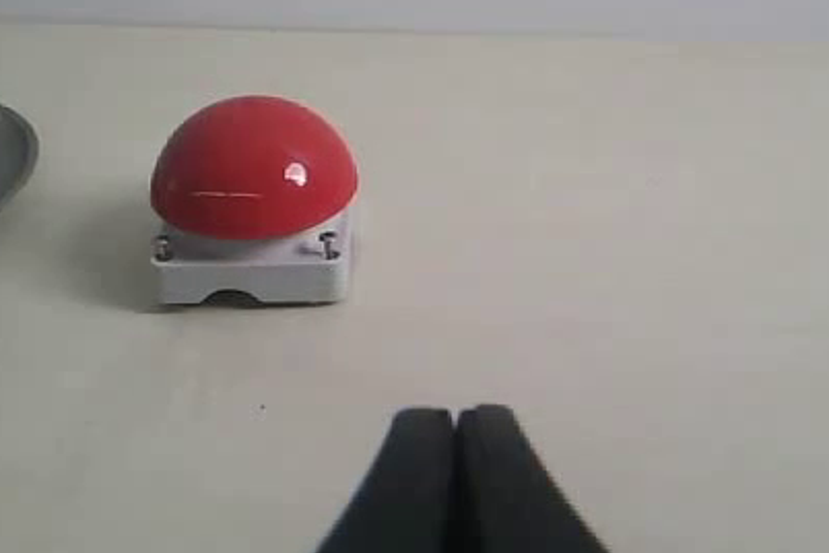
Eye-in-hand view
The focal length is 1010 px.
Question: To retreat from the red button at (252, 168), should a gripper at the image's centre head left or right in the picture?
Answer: right

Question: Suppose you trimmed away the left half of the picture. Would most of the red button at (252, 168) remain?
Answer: no

